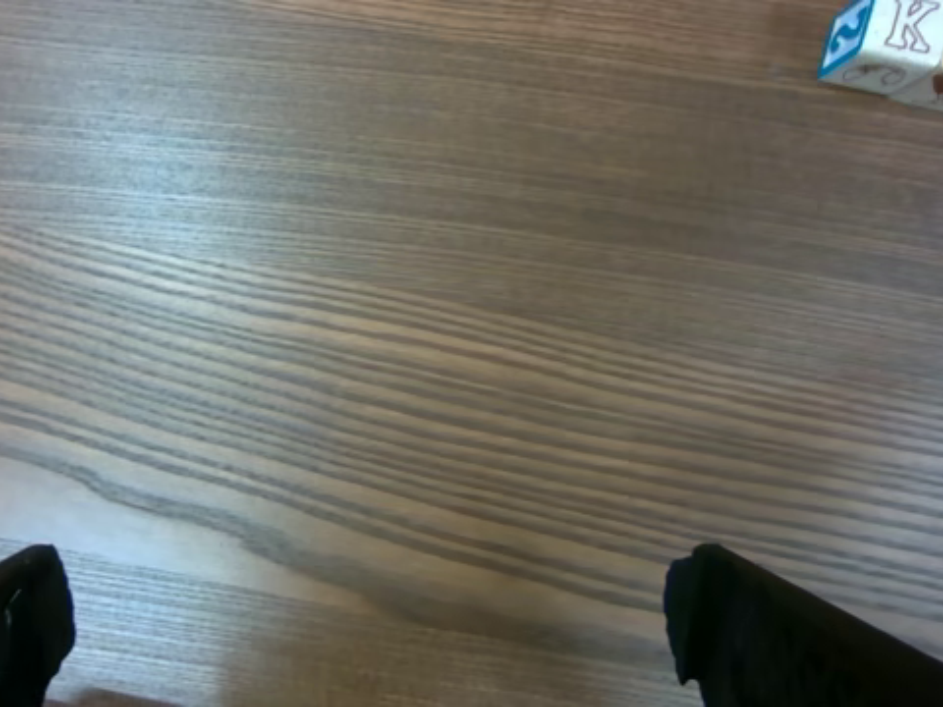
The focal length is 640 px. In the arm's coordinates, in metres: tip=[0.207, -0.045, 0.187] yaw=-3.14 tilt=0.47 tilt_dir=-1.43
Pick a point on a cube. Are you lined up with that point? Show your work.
Cube: at (890, 32)
Going straight down, the gripper lands at: (405, 433)
Offset right in the picture ≈ 0.190 m
Offset up in the picture ≈ 0.166 m
Picture right, in the arm's axes = (cos(yaw), sin(yaw)) = (cos(-3.14), sin(-3.14)) = (-1.000, -0.002)
Picture up, in the arm's axes = (-sin(yaw), cos(yaw)) = (0.002, -1.000)
Move = offset right × picture right + offset up × picture up = 0.190 × (-1.000, -0.002) + 0.166 × (0.002, -1.000) = (-0.190, -0.166) m
Target = tip + move = (0.207, -0.045) + (-0.190, -0.166) = (0.017, -0.211) m
Length of the move = √((-0.190)² + (-0.166)²) = 0.252 m
Lined up (within 0.02 m)? 0.252 ≥ 0.02, so no
